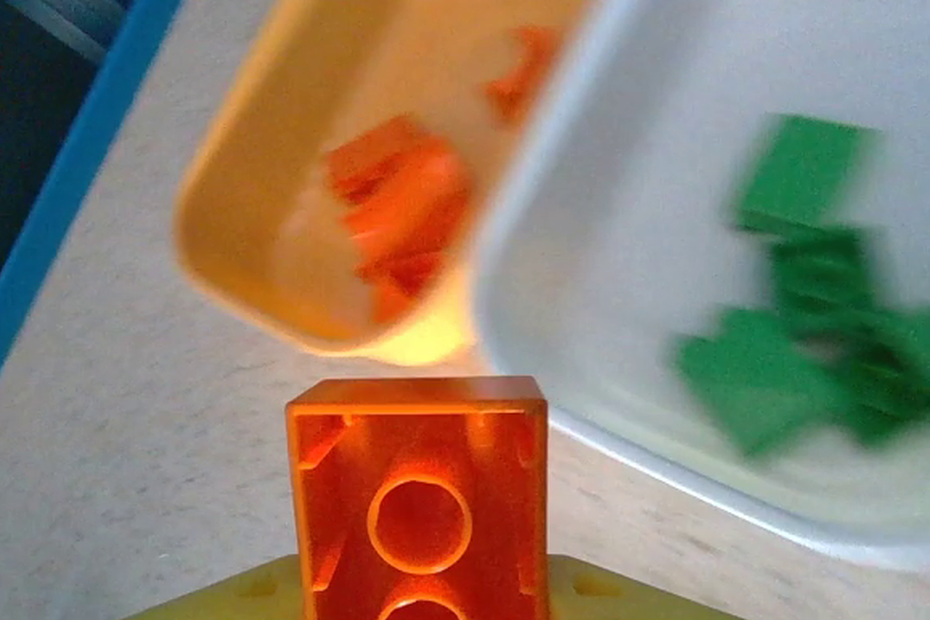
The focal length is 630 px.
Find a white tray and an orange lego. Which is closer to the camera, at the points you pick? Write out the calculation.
White tray: pixel (611, 248), depth ≈ 25.6 cm
Orange lego: pixel (418, 473), depth ≈ 7.6 cm
Compare the depths: 7.6 < 25.6
Closer: orange lego
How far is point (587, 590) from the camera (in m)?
0.079
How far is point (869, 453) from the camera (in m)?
0.197
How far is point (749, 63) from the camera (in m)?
0.250
